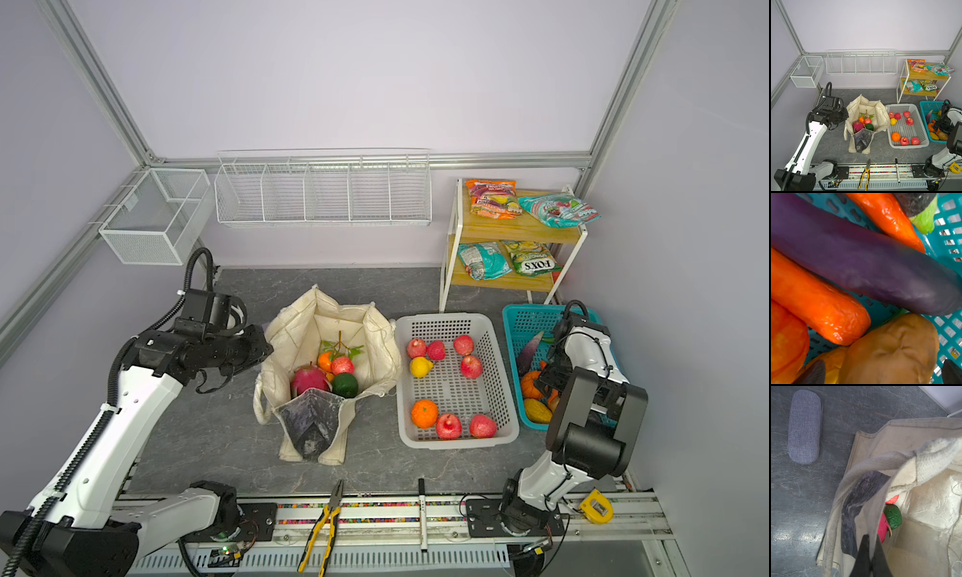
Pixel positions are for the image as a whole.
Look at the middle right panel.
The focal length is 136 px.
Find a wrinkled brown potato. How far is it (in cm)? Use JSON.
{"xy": [889, 368], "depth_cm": 7.5}
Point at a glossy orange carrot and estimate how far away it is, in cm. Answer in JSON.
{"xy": [771, 273], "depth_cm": 7.9}
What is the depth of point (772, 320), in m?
0.079
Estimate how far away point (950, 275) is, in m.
0.107
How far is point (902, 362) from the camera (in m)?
0.078
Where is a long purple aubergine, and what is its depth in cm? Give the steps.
Location: (845, 256)
Edges: (815, 273), (841, 218)
Apparent size = √((841 - 815)² + (273 - 218)²) = 61 px
True size ≈ 3.5 cm
Distance from the camera = focal length × true size / apparent size = 136 × 3.5 / 61 = 7.8 cm
